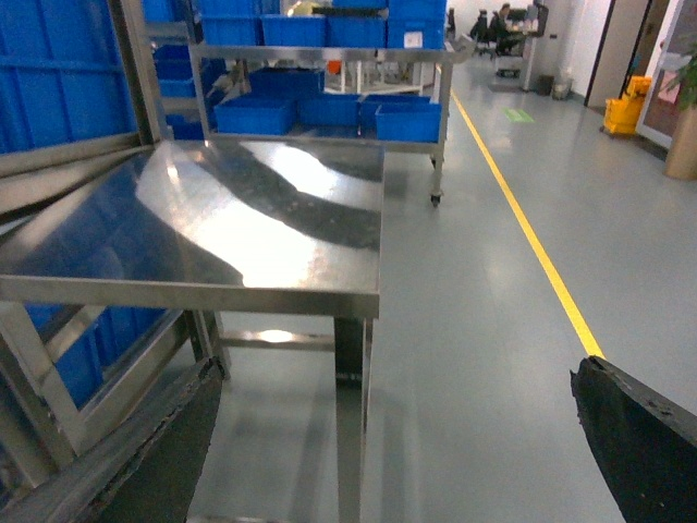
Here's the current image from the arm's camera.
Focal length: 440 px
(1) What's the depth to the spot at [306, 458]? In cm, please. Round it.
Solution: approximately 119 centimeters
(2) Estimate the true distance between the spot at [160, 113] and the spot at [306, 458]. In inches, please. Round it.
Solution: approximately 37 inches
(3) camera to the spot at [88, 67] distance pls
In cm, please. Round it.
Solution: approximately 89 centimeters
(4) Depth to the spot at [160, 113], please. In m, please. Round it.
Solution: approximately 1.02 meters
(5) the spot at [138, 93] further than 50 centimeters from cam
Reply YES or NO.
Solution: YES
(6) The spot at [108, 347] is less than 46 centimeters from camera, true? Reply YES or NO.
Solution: NO
